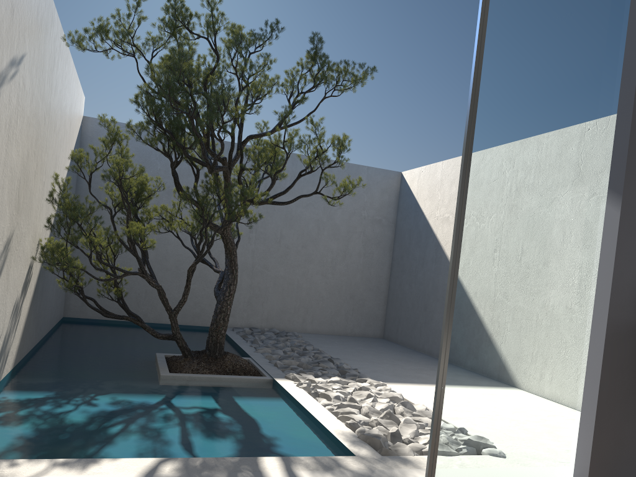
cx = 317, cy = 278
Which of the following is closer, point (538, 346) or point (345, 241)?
point (538, 346)

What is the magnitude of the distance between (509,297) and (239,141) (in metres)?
2.84

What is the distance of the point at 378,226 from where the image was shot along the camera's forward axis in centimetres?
895

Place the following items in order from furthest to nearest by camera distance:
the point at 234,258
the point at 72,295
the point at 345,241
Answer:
the point at 345,241 → the point at 72,295 → the point at 234,258

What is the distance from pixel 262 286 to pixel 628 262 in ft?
19.8

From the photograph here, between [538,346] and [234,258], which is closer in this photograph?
[538,346]

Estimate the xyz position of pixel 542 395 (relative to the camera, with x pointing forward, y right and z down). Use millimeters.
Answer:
(2903, 1186, 621)

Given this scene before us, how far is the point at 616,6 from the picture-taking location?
2915mm

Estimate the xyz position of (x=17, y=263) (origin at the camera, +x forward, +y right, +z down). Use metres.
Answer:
(4.14, -2.26, -0.12)

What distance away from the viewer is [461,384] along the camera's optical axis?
2.74 m

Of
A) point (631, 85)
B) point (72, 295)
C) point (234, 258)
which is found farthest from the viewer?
point (72, 295)

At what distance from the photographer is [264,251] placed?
837cm

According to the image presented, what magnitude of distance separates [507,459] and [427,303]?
5075 millimetres

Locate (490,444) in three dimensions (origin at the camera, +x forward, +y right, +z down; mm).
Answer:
(2815, 883, 851)

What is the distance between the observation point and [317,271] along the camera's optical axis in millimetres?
8655

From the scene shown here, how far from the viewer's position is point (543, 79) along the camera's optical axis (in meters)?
2.79

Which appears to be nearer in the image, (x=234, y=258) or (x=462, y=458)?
(x=462, y=458)

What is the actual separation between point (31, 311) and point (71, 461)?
9.09ft

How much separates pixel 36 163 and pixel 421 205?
17.8 ft

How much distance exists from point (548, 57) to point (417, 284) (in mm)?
5536

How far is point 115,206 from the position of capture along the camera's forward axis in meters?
5.00

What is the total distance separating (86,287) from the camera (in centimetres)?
759

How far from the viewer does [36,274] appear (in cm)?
505
